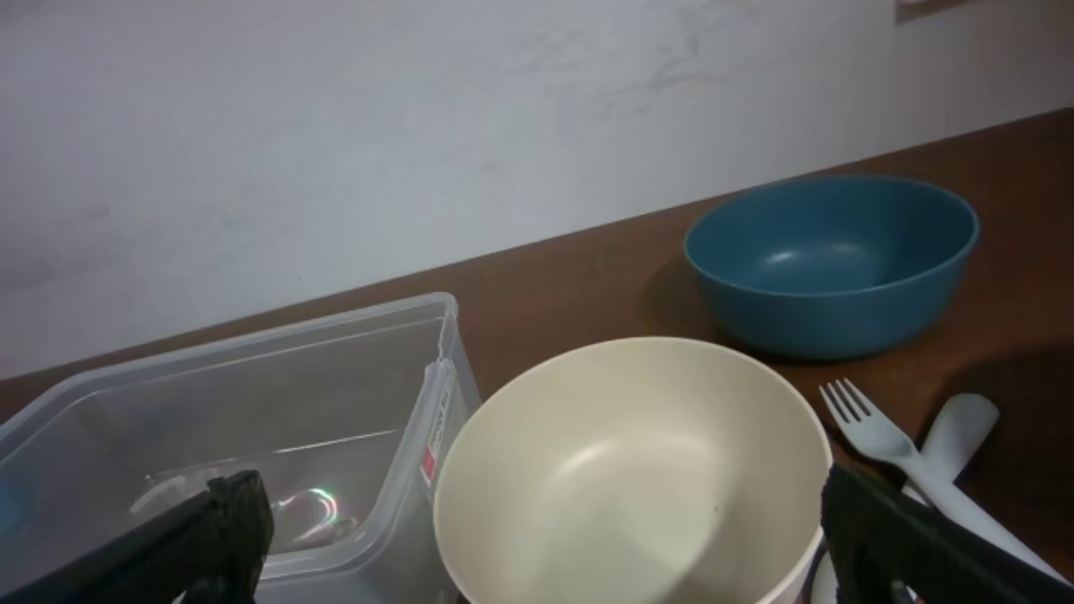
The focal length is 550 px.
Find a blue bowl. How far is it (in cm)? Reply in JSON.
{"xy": [826, 254], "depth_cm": 42.7}
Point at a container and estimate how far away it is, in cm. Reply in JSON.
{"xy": [326, 401], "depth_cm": 39.4}
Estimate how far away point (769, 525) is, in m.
0.254
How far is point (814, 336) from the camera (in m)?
0.312
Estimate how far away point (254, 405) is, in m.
0.400
